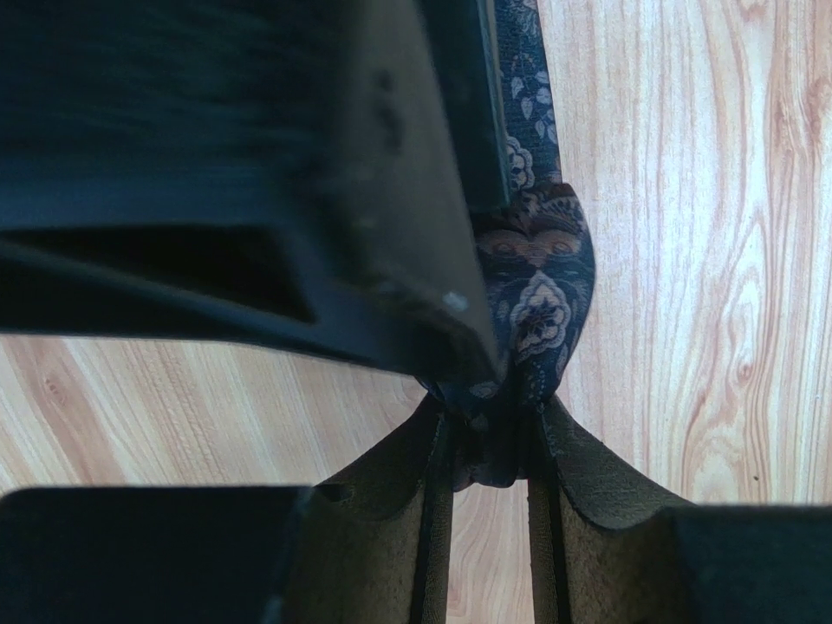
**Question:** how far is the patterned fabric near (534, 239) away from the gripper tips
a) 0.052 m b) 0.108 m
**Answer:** a)

